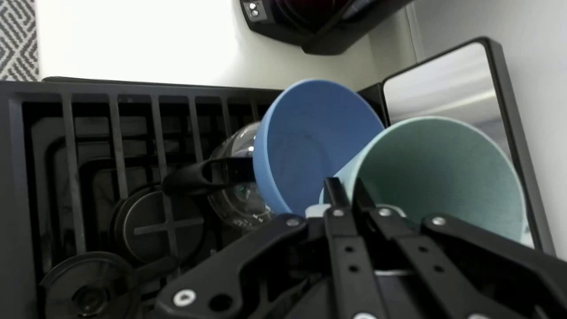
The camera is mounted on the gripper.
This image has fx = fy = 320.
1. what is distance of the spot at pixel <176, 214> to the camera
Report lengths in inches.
Estimated at 18.2 inches.
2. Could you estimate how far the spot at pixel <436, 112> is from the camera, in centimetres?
Depth: 58.0 centimetres.
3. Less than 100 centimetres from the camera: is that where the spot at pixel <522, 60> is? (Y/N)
Y.
